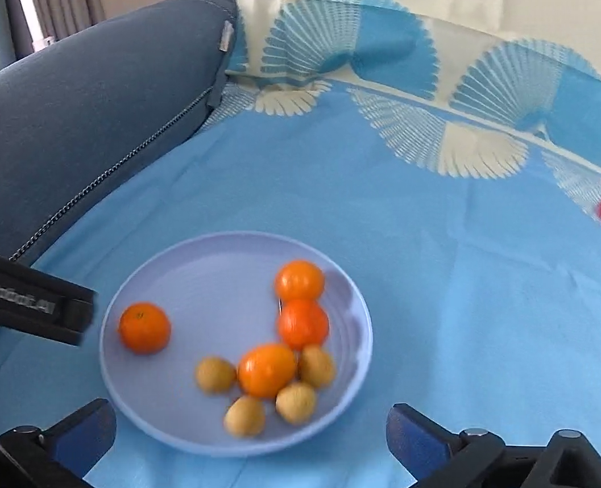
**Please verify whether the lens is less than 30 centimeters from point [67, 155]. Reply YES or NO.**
NO

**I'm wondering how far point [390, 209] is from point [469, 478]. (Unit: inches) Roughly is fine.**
15 inches

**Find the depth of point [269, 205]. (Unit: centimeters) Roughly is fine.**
43 centimeters

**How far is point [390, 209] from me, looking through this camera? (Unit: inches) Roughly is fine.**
17 inches

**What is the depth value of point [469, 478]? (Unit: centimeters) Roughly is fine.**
7 centimeters

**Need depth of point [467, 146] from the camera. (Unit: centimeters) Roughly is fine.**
52 centimeters

